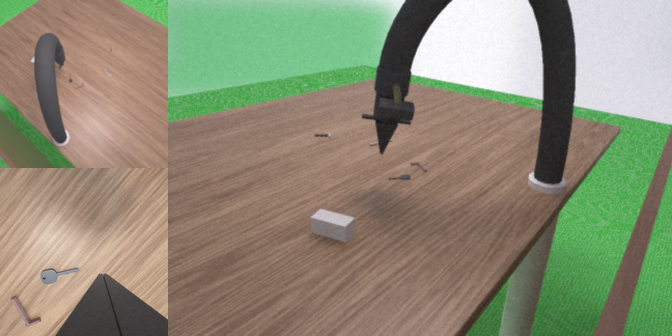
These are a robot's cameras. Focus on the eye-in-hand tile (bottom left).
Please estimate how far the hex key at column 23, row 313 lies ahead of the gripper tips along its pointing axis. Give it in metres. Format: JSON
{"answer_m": 0.073}

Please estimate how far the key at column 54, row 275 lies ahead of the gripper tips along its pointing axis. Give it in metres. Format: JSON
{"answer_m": 0.076}

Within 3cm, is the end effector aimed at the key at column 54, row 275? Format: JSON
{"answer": false}

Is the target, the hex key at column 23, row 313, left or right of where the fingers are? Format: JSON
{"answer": "left"}

